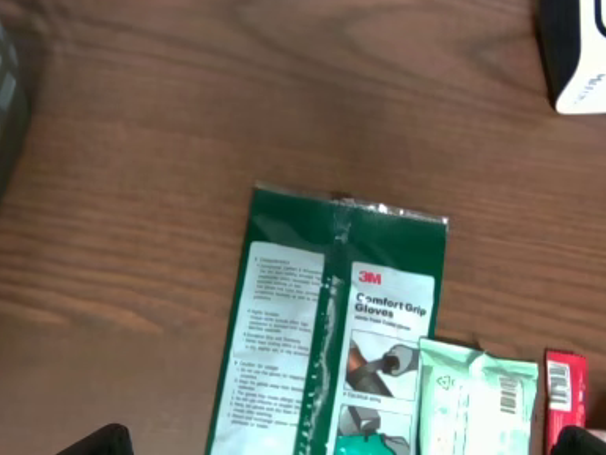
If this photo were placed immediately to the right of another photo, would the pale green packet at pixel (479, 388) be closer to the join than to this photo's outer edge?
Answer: no
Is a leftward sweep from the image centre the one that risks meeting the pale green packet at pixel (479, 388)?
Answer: no
